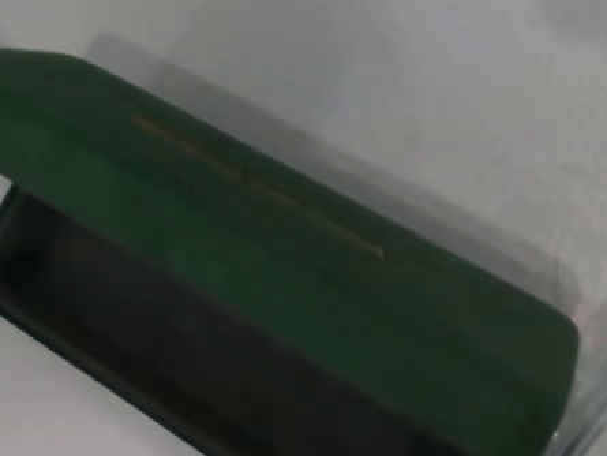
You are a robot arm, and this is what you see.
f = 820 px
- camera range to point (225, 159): 20.7 cm
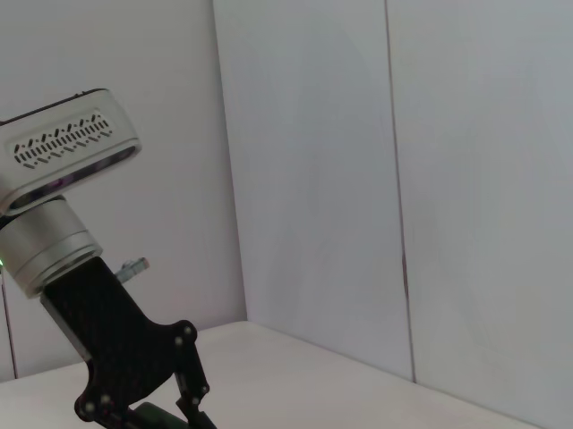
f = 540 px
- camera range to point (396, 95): 60.0 cm
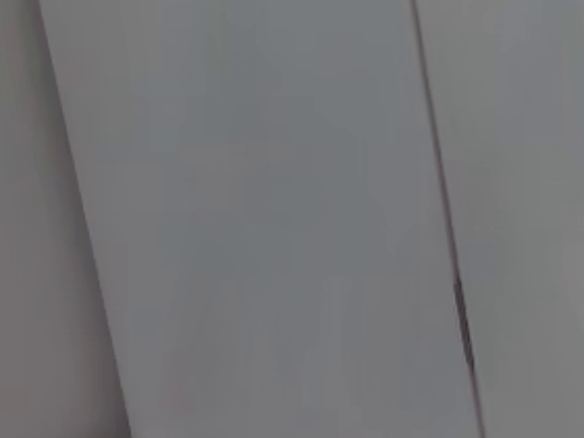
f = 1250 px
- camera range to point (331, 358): 75.2 cm
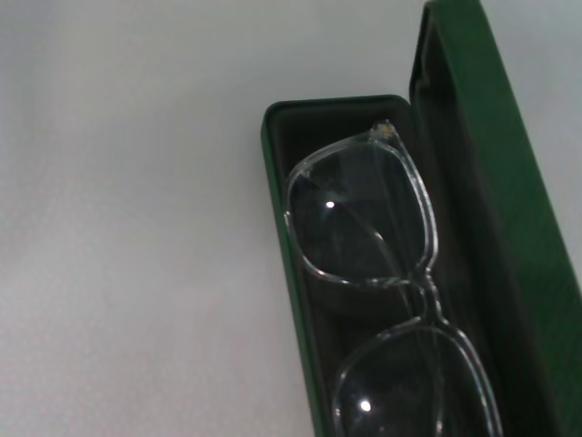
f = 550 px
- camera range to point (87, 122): 22.5 cm
